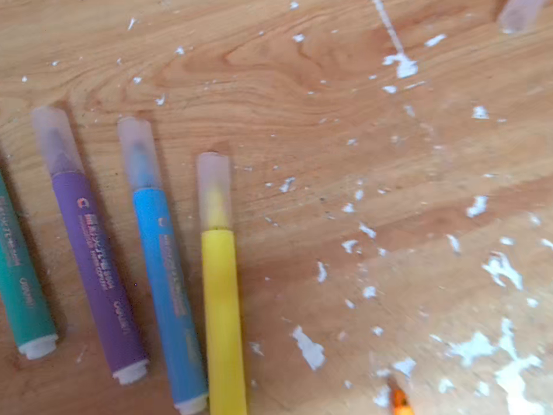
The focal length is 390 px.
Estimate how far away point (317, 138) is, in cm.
20.0
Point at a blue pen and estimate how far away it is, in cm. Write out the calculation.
Location: (164, 288)
Edges: (134, 117), (195, 414)
Apparent span = √((195 - 134)² + (414 - 117)²) = 303 px
True span ≈ 13.6 cm
Distance from the camera = focal length · true span / apparent span = 390 · 13.6 / 303 = 17.5 cm
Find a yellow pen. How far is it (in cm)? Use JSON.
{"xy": [222, 318], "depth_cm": 17.8}
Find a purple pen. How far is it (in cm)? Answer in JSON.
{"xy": [97, 263], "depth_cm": 18.4}
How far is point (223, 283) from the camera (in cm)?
18.1
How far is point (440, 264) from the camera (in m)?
0.19
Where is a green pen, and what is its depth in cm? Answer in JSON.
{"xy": [3, 232], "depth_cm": 19.1}
